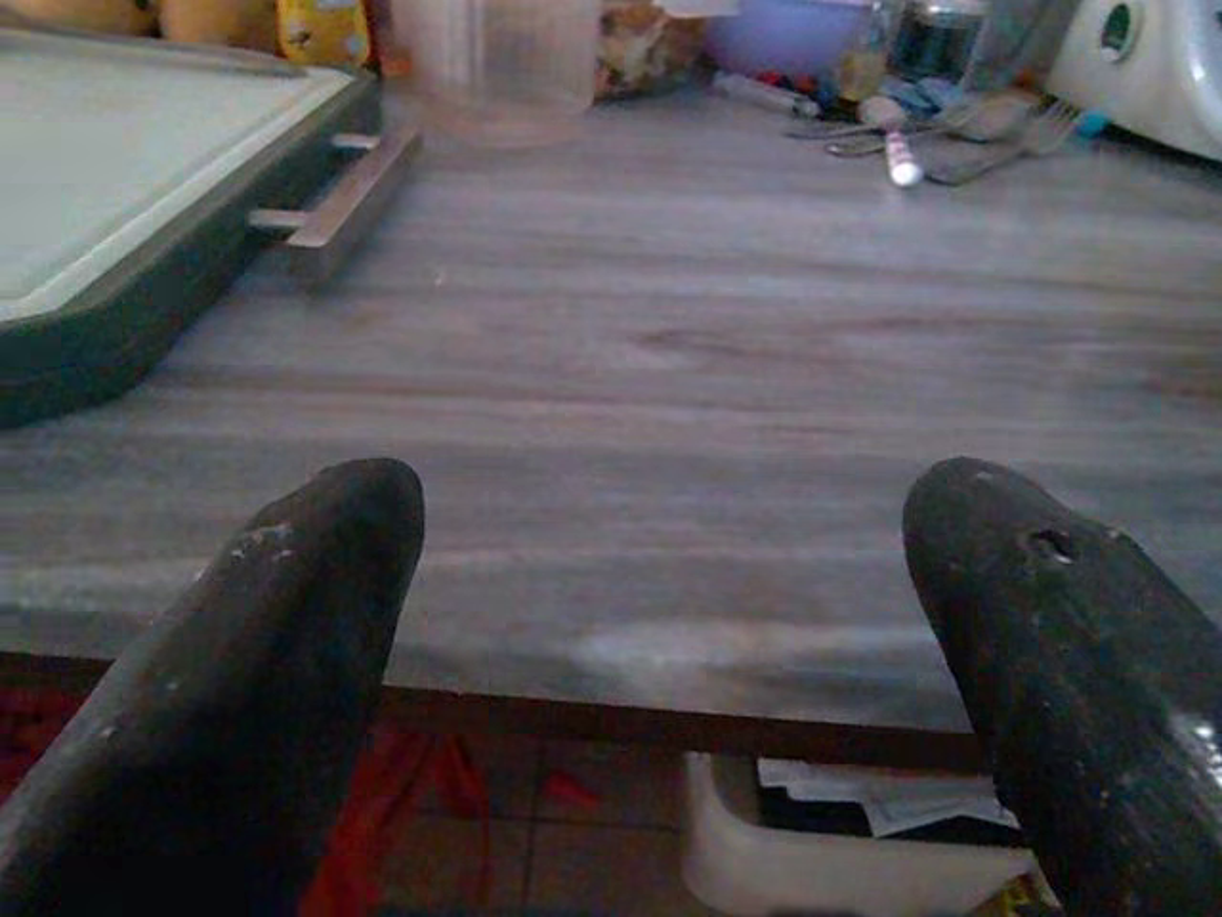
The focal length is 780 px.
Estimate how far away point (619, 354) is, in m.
0.23
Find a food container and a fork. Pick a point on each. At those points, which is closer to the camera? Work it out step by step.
Food container: pixel (503, 67), depth ~ 36.5 cm
Fork: pixel (1051, 128), depth ~ 53.0 cm
Compare the depths: 36.5 < 53.0
Closer to the camera: food container
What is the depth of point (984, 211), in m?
0.37
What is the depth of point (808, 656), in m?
0.15
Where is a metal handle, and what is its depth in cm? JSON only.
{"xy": [325, 230], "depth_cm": 23.4}
